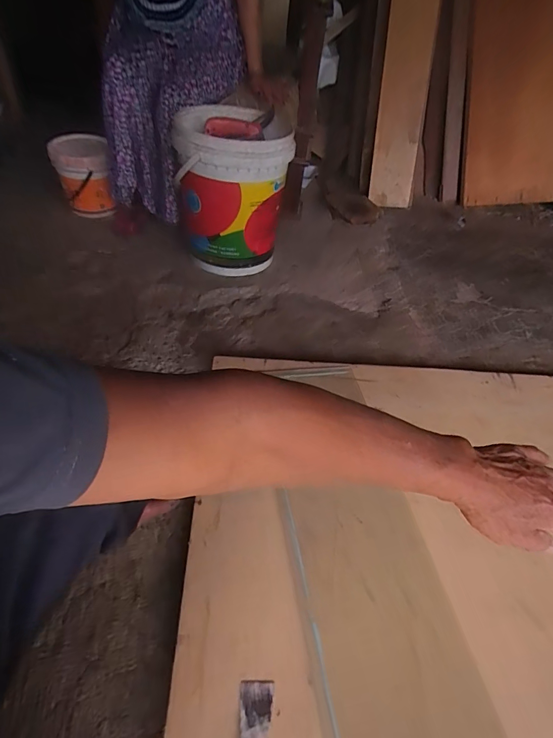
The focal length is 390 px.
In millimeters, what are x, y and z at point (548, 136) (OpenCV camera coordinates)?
(1134, -970, 1621)

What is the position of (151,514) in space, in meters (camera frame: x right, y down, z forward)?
(-0.200, 0.232, 0.622)

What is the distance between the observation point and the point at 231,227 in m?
1.026

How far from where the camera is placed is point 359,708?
1.553 feet

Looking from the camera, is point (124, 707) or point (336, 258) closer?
point (124, 707)

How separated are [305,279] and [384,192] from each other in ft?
2.385

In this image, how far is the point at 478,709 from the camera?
489 millimetres

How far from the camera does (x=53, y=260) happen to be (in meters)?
1.174

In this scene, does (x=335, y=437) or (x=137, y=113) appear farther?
(x=137, y=113)

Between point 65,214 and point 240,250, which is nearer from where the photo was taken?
point 240,250

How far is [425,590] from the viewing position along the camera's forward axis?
582mm

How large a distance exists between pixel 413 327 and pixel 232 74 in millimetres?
911

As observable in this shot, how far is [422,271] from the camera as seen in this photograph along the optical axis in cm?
131.1

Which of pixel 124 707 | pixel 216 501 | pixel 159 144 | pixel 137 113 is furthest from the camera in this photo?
pixel 159 144

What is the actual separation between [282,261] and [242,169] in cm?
35.3

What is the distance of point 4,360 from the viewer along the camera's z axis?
0.576ft

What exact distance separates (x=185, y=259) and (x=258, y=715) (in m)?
1.000

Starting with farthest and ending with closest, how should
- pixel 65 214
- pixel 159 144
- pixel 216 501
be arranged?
pixel 65 214 > pixel 159 144 > pixel 216 501

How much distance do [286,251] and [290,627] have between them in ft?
3.420

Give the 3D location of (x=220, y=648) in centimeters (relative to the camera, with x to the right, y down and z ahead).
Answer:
(-7.1, 35.5, 49.5)

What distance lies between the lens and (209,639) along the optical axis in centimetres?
50.0

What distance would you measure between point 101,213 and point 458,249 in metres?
1.253

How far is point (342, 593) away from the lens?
552 mm
